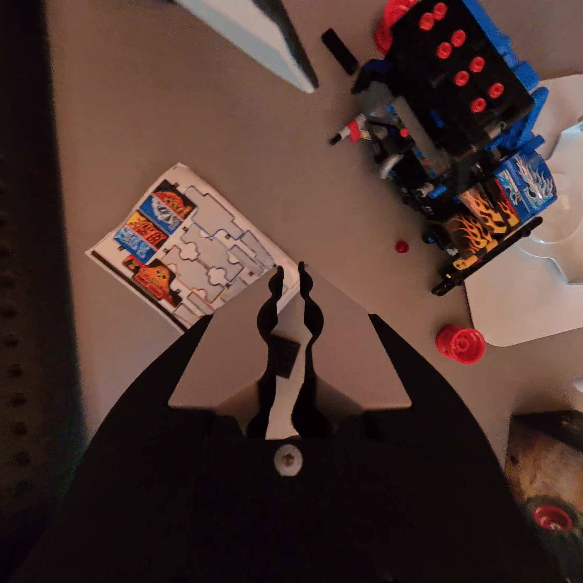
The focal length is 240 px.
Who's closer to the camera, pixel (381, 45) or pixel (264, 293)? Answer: pixel (264, 293)
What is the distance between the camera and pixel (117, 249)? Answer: about 20.0 centimeters
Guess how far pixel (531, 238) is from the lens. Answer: about 21.8 centimeters
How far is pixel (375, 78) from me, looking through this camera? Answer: about 16.0 centimeters
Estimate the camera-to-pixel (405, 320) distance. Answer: about 22.1 centimeters
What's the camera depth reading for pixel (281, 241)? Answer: about 21.1 centimeters
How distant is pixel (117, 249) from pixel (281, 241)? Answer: about 13.4 centimeters
